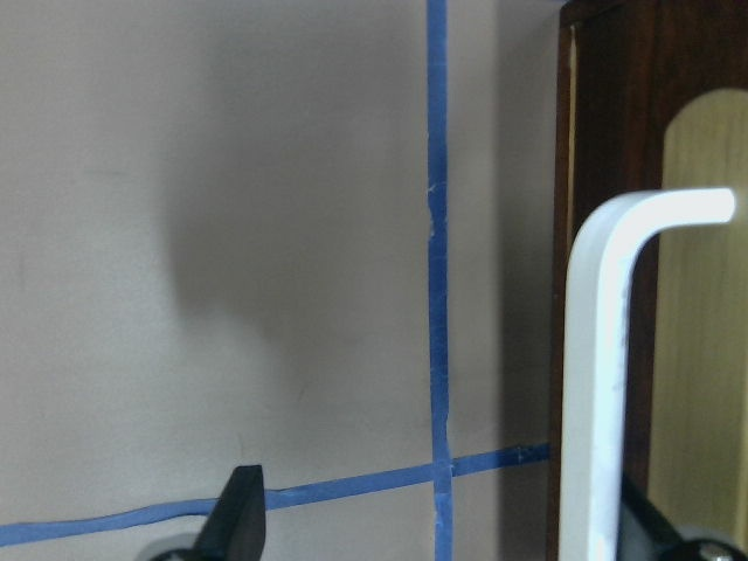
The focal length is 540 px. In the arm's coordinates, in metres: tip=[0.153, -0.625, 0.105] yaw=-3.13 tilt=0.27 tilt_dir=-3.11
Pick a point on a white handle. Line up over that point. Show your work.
White handle: at (596, 375)
Spot straight below the gripper: (345, 377)
Gap right in the picture ≈ 0.041 m
Gap up in the picture ≈ 0.034 m
Picture right, in the arm's axes = (cos(yaw), sin(yaw)) = (cos(-3.13), sin(-3.13)) = (-1.000, -0.012)
Picture up, in the arm's axes = (-sin(yaw), cos(yaw)) = (0.012, -1.000)
Move = gap right × picture right + gap up × picture up = 0.041 × (-1.000, -0.012) + 0.034 × (0.012, -1.000) = (-0.041, -0.034) m
Goal = tip + move = (0.153, -0.625) + (-0.041, -0.034) = (0.112, -0.659) m
Length of the move = √((-0.041)² + (-0.034)²) = 0.053 m
Lined up before moving (within 0.02 m)? 0.053 ≥ 0.02, so no
